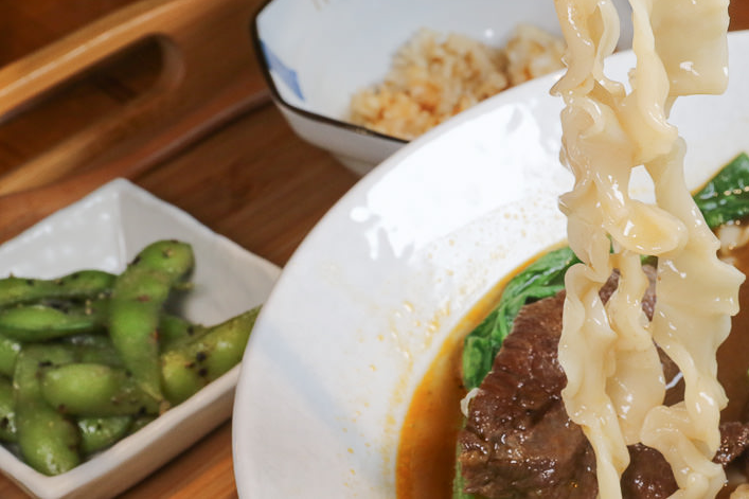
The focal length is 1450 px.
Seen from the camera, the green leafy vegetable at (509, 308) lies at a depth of 49.7cm.
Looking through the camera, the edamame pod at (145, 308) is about 48.5cm away.
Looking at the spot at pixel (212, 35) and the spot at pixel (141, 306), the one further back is the spot at pixel (212, 35).
